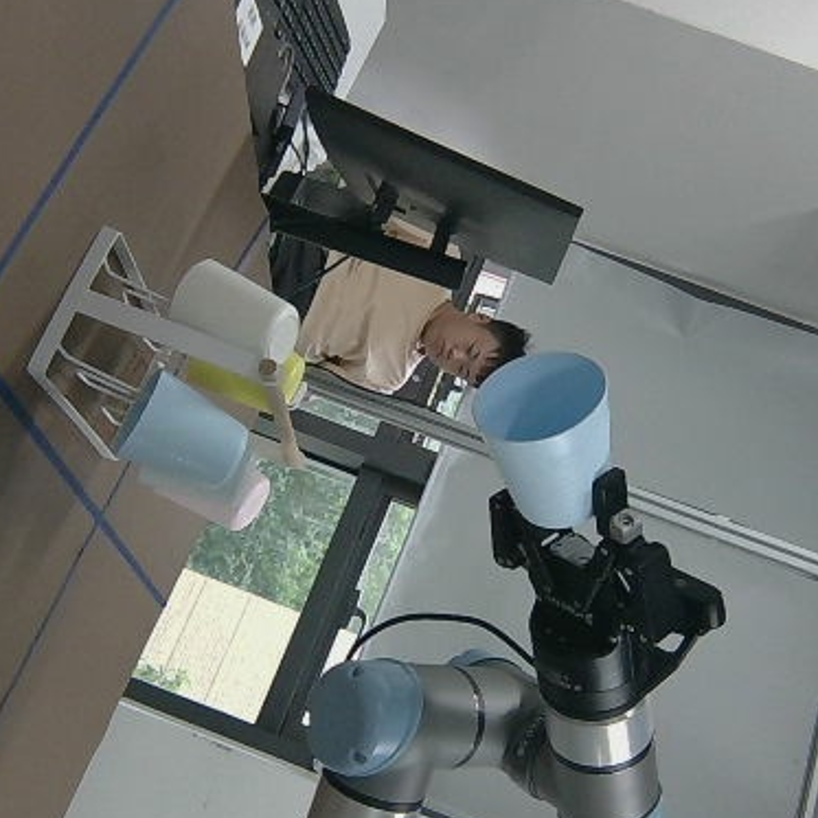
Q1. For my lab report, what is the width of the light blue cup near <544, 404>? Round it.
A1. 8 cm.

